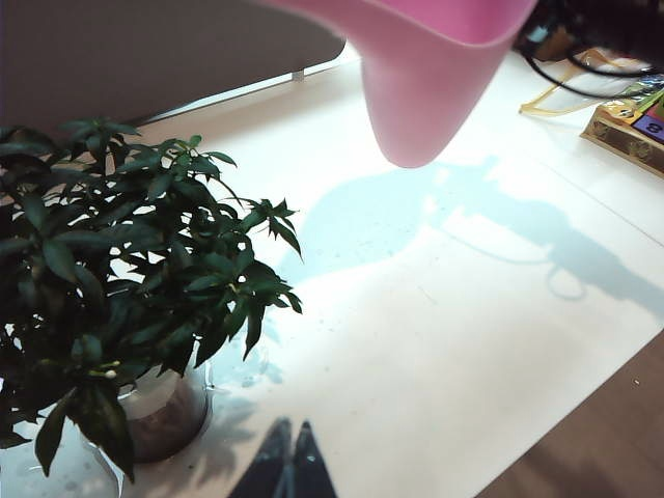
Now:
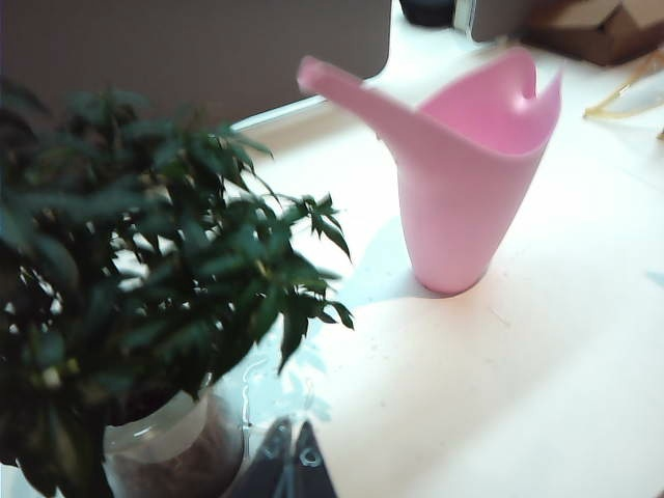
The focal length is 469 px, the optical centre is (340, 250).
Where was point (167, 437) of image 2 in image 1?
[146, 399]
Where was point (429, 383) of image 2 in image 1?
[366, 352]
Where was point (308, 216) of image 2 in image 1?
[266, 219]
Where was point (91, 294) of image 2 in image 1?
[111, 306]
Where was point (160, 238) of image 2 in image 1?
[151, 252]
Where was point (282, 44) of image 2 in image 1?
[244, 28]
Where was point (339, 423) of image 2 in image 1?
[289, 385]
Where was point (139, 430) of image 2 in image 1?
[123, 393]
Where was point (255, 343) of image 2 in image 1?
[227, 338]
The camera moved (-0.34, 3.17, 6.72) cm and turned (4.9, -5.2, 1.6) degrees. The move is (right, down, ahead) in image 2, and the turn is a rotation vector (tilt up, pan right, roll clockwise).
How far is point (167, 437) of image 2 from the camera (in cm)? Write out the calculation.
In image 1: (146, 399)
Lens distortion: small
Without the rotation = (146, 399) rotated by (-4.9, 5.2, -1.6) degrees = (194, 444)
Parallax in x = 194 - 167 = 27 px
Pixels from centre = 194 - 340 = -146 px
Depth = (focal length × move right - pixels from centre × move ahead) / parallax = (469 × (-0.34) - (-146) × 6.72) / 27 = (-159.46 - (-981.12)) / 27 = 821.66 / 27 = 30.4 cm
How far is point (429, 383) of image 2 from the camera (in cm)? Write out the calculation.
In image 1: (366, 352)
Lens distortion: small
Without the rotation = (366, 352) rotated by (-4.9, 5.2, -1.6) degrees = (414, 395)
Parallax in x = 414 - 429 = -15 px
Pixels from centre = 414 - 340 = 74 px
Depth = (focal length × move right - pixels from centre × move ahead) / parallax = (469 × (-0.34) - 74 × 6.72) / (-15) = (-159.46 - 497.28) / (-15) = -656.74 / (-15) = 43.8 cm
